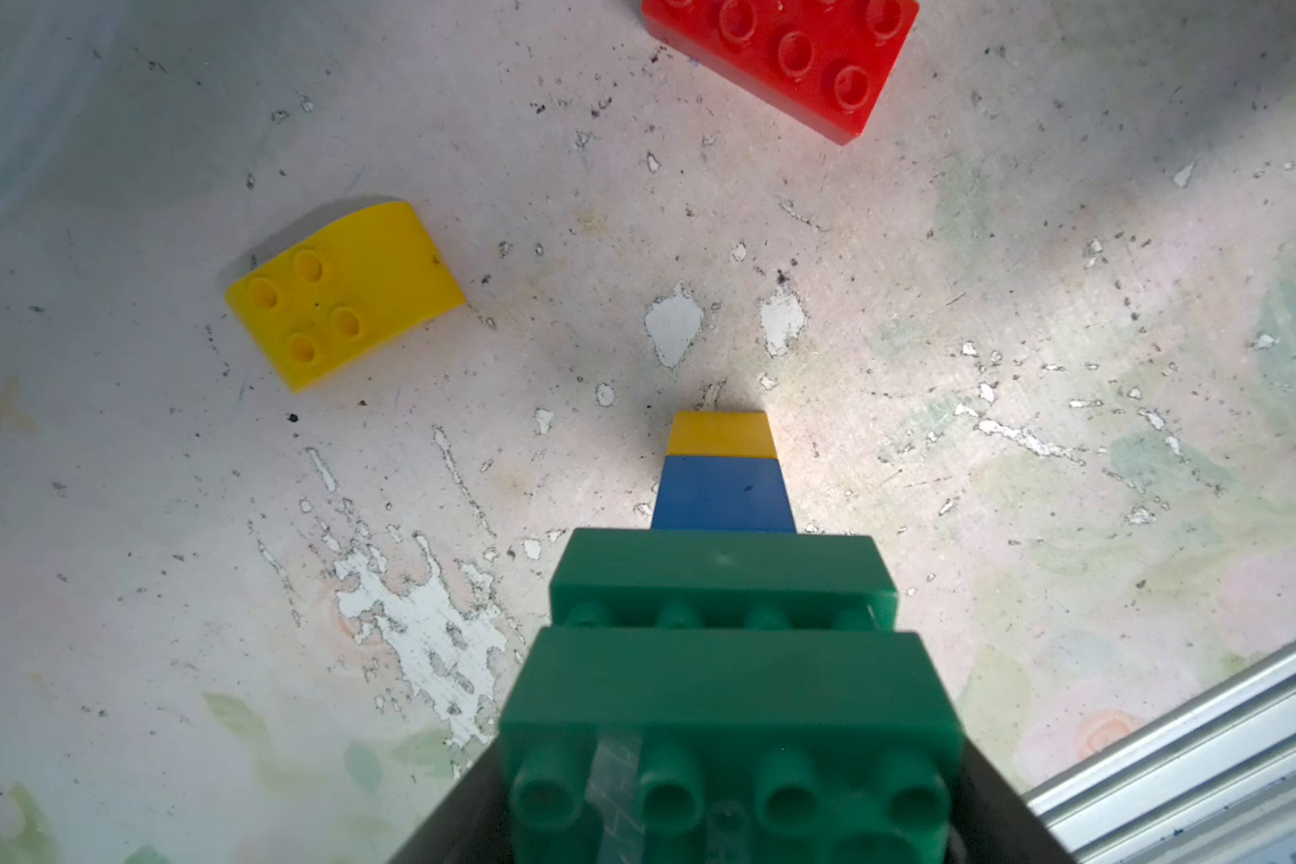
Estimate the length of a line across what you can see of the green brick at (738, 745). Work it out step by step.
Actual size: about 5.4 cm
Opposite edges: (499, 745), (962, 745)
Apparent size = 962 - 499 = 463 px
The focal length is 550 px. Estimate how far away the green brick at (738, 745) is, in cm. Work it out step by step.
Distance from the camera = focal length * actual size / apparent size = 550 * 5.4 / 463 = 6.4 cm
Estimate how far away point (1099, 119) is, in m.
0.16
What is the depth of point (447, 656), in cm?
21.6
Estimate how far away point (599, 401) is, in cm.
18.5
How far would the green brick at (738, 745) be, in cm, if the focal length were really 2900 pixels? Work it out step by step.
Distance from the camera = focal length * actual size / apparent size = 2900 * 5.4 / 463 = 33.8 cm
